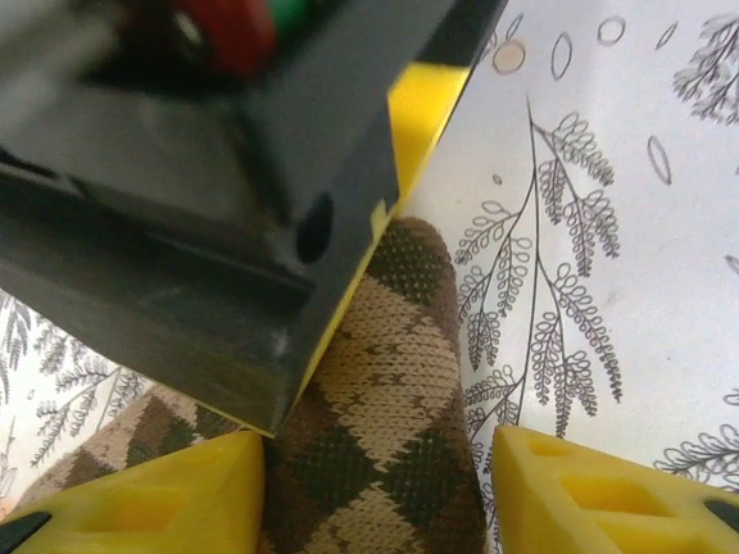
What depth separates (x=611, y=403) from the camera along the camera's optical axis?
98 mm

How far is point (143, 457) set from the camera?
0.138m

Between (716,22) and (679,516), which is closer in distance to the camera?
(679,516)

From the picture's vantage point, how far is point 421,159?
0.089 m

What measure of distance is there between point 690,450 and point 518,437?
0.034m

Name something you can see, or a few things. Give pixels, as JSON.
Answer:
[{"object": "blurred black housing", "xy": [169, 219]}]

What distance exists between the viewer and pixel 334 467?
9.2 centimetres

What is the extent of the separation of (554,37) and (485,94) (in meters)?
0.020

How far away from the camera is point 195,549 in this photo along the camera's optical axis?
0.064m

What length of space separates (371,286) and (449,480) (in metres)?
0.038

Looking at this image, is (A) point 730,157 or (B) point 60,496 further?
(A) point 730,157

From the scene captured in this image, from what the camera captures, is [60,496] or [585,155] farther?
[585,155]

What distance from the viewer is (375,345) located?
0.312ft

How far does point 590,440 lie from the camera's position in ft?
0.322

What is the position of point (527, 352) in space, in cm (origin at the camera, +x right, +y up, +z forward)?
(3.4, -1.6, 10.6)

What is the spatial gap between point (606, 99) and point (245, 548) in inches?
4.53

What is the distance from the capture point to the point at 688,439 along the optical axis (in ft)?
0.300

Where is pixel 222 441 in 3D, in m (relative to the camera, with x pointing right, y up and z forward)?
(-0.025, -0.028, 0.086)
